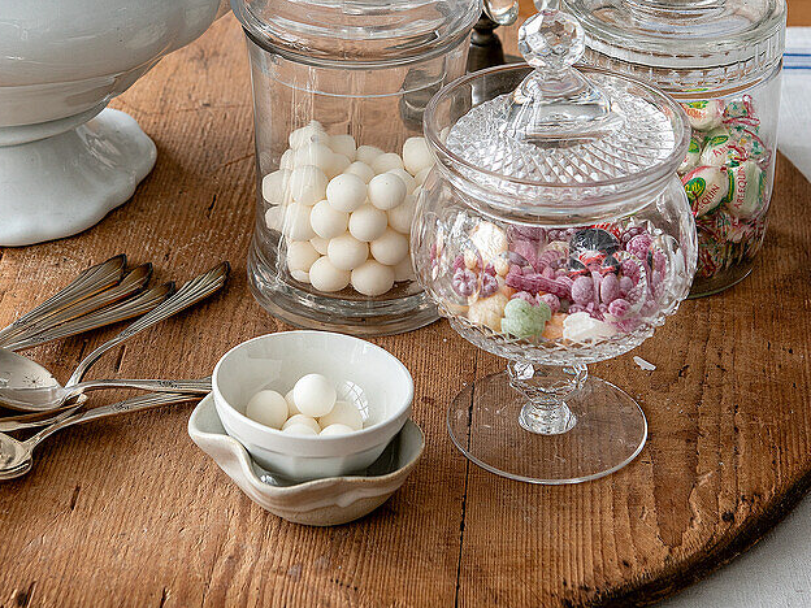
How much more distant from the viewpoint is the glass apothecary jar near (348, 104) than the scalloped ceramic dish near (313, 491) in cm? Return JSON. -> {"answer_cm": 16.0}
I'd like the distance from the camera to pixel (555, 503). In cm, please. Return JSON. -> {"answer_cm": 96.6}
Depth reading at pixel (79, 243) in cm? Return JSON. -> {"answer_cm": 115.1}
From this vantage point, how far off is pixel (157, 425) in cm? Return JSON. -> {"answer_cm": 101.0}
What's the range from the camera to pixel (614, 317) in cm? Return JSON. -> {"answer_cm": 94.5}
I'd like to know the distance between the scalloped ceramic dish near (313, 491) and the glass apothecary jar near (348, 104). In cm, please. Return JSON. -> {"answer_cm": 22.7}
